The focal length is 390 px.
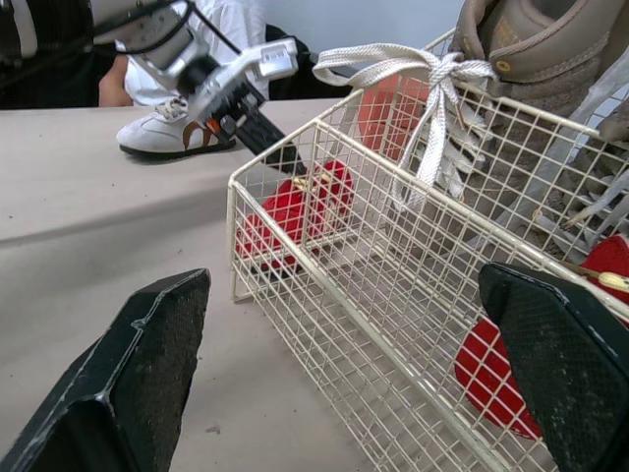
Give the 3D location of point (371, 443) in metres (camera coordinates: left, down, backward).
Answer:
(-0.035, 0.122, -0.227)

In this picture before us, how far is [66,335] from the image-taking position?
0.257 m

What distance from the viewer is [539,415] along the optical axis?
0.077 metres

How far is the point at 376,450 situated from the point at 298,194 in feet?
0.595

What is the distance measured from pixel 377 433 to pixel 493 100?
0.211m

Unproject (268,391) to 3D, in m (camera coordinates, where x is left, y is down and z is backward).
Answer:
(0.029, 0.097, -0.245)

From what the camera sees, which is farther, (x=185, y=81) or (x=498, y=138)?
(x=185, y=81)

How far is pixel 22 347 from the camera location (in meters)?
0.246

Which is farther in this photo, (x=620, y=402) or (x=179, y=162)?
(x=179, y=162)

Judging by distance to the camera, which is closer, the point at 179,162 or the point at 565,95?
the point at 565,95

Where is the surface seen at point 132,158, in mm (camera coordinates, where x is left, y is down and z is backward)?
(223, -100, -470)

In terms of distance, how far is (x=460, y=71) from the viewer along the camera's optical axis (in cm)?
22.7

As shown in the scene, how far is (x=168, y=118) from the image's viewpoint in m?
0.469

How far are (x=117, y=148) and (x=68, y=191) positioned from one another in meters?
0.115

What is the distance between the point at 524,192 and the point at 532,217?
18 millimetres

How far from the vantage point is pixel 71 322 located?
267 millimetres

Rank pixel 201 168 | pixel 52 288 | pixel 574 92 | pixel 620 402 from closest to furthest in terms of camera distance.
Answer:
1. pixel 620 402
2. pixel 574 92
3. pixel 52 288
4. pixel 201 168

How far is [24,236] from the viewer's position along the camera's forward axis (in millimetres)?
329

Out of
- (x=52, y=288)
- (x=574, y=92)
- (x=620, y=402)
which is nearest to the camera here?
(x=620, y=402)

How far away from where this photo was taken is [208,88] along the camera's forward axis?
0.340 m

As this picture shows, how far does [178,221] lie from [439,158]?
0.257m

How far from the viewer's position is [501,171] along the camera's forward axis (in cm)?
23.6

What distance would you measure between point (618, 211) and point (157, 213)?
362mm
